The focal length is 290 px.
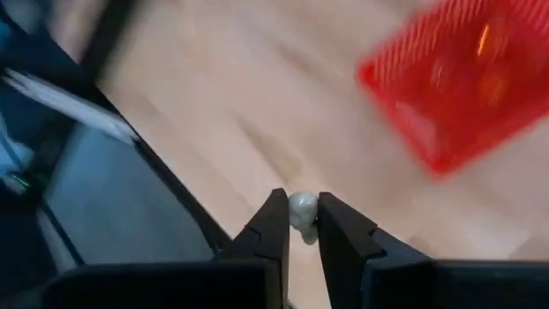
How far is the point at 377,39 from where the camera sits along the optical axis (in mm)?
282

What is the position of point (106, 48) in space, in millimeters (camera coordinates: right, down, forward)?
(-265, -168, 452)

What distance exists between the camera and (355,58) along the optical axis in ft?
0.955

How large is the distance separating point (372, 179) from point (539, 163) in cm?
13.1

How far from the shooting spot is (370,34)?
0.934 ft

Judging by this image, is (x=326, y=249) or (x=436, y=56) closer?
(x=326, y=249)

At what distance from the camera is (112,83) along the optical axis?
46.3 cm

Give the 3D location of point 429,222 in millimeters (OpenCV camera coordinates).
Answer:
(143, 62, 259)

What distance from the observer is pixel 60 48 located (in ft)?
1.723

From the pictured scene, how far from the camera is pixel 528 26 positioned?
225 millimetres

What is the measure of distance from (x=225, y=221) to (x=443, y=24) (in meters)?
0.308

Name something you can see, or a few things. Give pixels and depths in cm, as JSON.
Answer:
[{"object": "small pale trinket", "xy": [303, 209], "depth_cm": 10.1}]

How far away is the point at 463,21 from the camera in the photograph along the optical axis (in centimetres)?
23.6

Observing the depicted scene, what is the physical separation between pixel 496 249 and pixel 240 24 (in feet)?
1.164

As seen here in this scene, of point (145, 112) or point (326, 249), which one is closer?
point (326, 249)

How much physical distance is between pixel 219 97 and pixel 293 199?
28.9cm

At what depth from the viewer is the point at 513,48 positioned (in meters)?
0.229

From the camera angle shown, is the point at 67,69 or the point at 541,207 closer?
the point at 541,207
